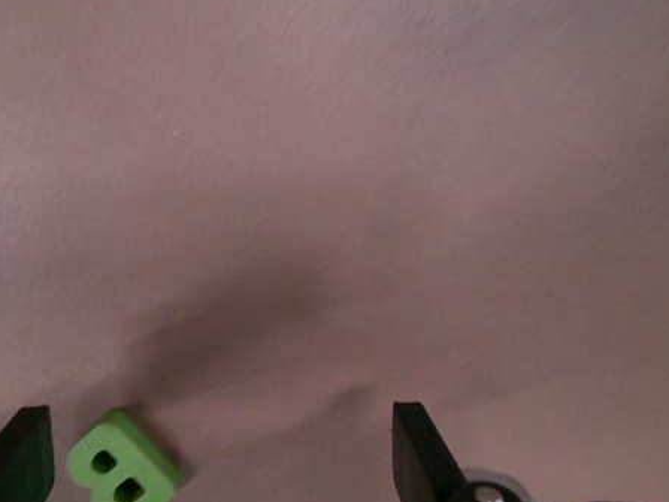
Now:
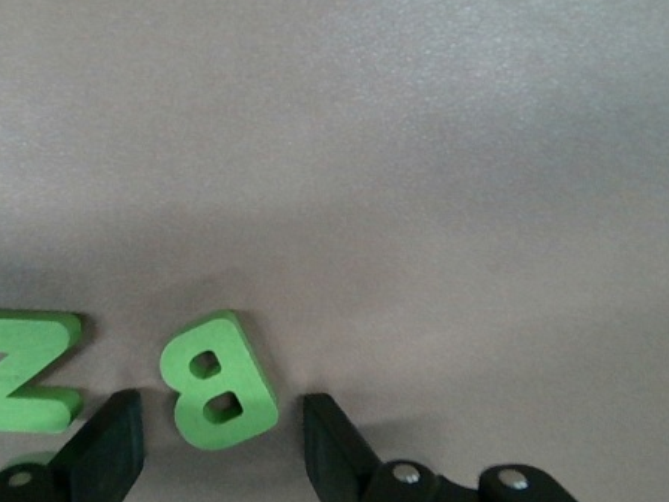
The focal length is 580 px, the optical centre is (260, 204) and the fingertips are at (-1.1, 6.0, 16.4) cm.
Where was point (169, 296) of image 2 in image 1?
[73, 416]
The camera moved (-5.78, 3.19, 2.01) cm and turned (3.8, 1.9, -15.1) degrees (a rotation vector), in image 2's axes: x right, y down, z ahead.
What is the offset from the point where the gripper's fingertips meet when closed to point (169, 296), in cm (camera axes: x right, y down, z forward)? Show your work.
Match in image 1: (73, 416)
Lens distortion: small
Corrected for the turn = (73, 416) rotated by (-3.8, -1.9, 15.1) degrees = (-9, 402)
Disparity in x = -9 - 169 = -178 px
Pixels from centre = -9 - 260 = -269 px
Depth = (focal length * move right - pixels from centre * move ahead) / disparity = (580 * (-5.78) - (-269) * 2.01) / (-178) = (-3352.4 - (-540.69)) / (-178) = -2811.71 / (-178) = 15.8 cm
Right of the camera = (x - centre x) * depth / focal length = (169 - 260) * 15.8 / 580 = -2.5 cm
Down from the camera = (y - centre y) * depth / focal length = (296 - 204) * 15.8 / 580 = 2.5 cm
From the fingertips = (right, down, depth) - fingertips = (-2.5, 2.5, 15.8) - (-1.1, 6.0, 16.4) = (-1.4, -3.5, -0.6) cm
Would the fingertips close on that exact spot? no
